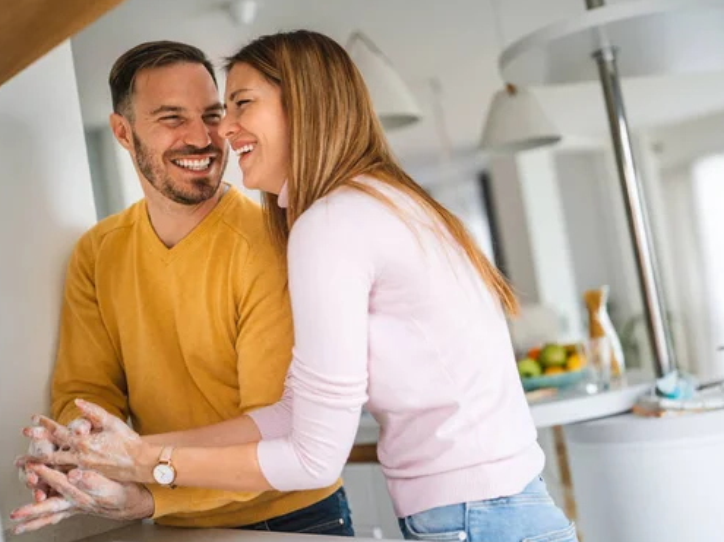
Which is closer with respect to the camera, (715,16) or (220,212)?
(220,212)

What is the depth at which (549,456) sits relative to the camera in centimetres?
331

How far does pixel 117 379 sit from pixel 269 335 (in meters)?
0.34

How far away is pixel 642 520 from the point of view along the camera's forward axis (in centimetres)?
216

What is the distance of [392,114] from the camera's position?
3.32 m

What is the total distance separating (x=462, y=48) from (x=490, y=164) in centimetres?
326

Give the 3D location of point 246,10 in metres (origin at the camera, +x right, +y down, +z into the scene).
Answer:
(-0.48, -1.08, 3.90)

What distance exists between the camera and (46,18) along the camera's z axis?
773mm

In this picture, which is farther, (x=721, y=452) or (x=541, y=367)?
(x=541, y=367)

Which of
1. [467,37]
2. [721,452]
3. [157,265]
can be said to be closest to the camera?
[157,265]

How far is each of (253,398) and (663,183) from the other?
28.8 feet

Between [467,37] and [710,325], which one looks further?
[710,325]

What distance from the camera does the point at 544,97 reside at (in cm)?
711

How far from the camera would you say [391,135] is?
24.1ft

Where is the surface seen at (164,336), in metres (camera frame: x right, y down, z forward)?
(-0.31, 0.10, 1.46)

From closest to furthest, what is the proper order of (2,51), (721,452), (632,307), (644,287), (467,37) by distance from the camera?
(2,51), (721,452), (644,287), (467,37), (632,307)

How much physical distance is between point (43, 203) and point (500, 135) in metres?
2.71

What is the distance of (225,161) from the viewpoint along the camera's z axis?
153cm

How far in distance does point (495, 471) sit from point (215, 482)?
350mm

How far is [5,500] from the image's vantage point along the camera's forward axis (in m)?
1.44

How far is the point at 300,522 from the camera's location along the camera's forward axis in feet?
4.87

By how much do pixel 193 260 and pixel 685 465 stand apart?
125cm

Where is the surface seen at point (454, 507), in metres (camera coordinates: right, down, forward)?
(0.12, 0.30, 1.19)
